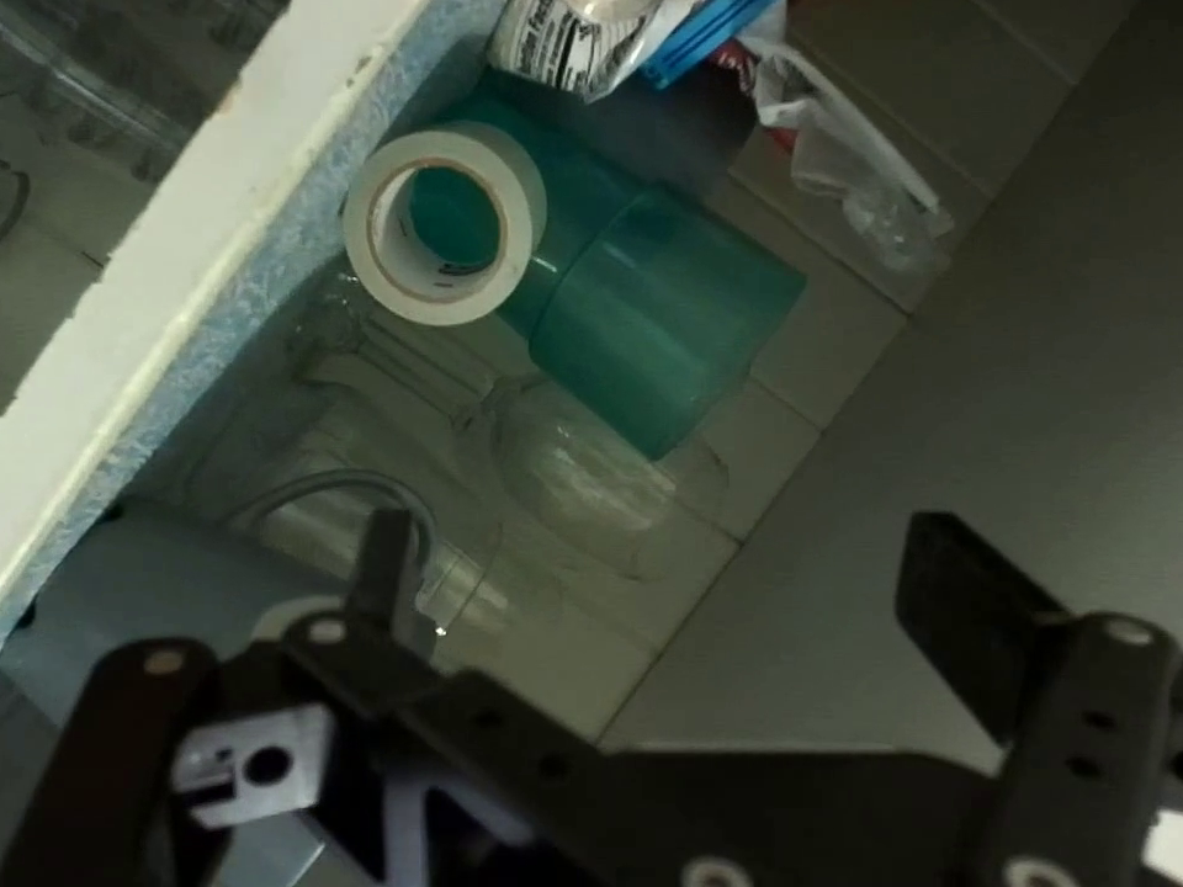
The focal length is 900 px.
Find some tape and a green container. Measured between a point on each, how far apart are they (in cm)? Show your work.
Tape: pixel (525, 222), depth ≈ 26.3 cm
Green container: pixel (664, 308), depth ≈ 30.4 cm
Difference across the image ≈ 5.2 cm
Depth difference = 30.4 − 26.3 = 4.1 cm
Distance = √(difference across the image² + depth difference²) = √(5.2² + 4.1²) = 6.6 cm
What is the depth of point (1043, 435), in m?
0.388
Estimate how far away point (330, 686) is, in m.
0.104
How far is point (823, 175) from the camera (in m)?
0.282
